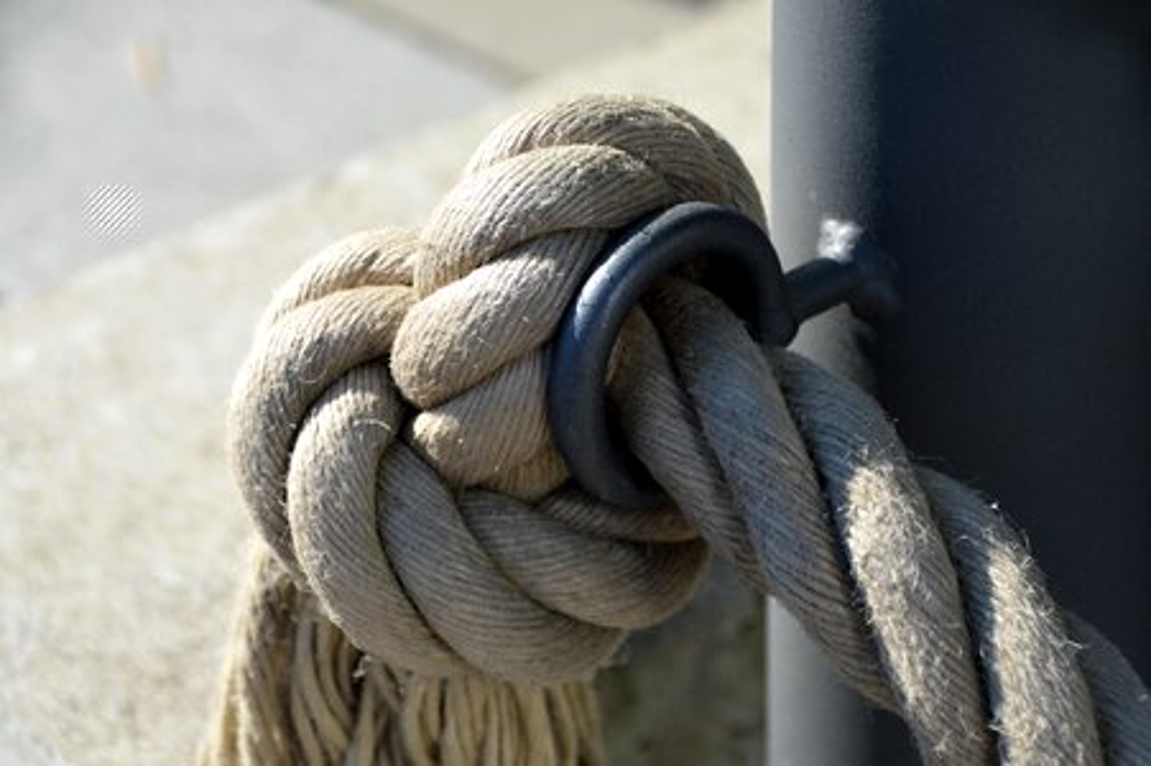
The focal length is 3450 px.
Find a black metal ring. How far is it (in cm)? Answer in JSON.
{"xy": [611, 312], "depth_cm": 77.7}
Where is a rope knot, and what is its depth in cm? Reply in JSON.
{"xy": [465, 414], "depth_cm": 78.9}
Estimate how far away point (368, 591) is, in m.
0.793
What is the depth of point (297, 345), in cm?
80.9
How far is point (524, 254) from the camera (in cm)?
78.9
